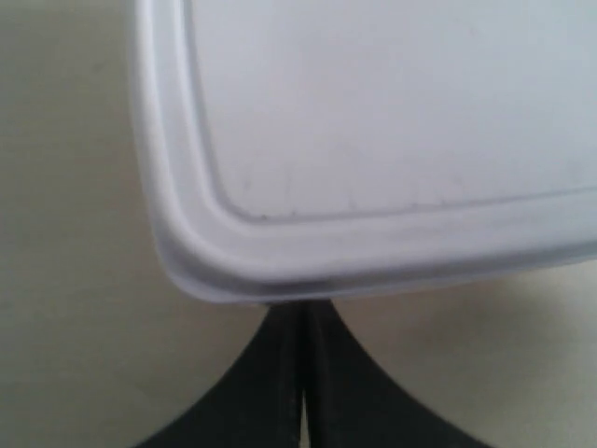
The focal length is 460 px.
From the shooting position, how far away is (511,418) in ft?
0.503

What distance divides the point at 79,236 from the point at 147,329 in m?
0.040

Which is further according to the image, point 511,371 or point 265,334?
point 511,371

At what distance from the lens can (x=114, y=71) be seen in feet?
0.601

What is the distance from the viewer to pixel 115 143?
17.2cm

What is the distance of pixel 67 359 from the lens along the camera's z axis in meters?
0.142

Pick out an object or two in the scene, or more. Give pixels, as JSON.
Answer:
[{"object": "container", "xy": [373, 121]}]

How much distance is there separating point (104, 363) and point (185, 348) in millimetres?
24

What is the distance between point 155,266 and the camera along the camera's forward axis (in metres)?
0.156

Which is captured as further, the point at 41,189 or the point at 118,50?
the point at 118,50

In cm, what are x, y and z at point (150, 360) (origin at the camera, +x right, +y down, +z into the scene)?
(-4.6, 4.9, 14.5)

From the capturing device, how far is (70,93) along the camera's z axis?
177mm

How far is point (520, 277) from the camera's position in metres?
0.173

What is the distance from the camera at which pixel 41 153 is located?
166 mm

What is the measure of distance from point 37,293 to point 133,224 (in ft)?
0.118

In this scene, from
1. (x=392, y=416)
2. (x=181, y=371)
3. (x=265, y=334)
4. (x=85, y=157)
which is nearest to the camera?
(x=392, y=416)

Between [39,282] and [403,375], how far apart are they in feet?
0.402

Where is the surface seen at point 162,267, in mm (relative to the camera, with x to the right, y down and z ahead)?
(-46, 22, 157)
